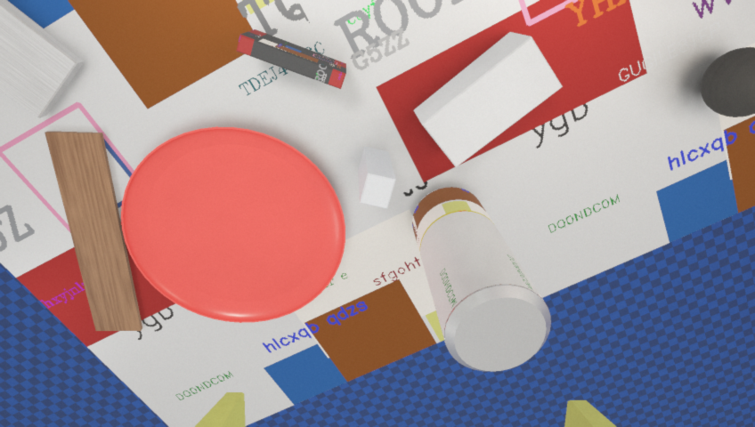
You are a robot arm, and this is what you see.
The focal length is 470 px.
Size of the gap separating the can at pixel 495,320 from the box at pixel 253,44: 0.100 m
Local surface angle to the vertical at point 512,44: 0 degrees
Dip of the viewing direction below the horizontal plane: 65 degrees
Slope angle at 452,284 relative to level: 90 degrees
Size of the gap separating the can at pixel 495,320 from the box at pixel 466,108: 0.027 m
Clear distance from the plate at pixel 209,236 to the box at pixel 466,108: 0.073 m
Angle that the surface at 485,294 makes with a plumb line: 44 degrees
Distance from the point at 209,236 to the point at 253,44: 0.152 m
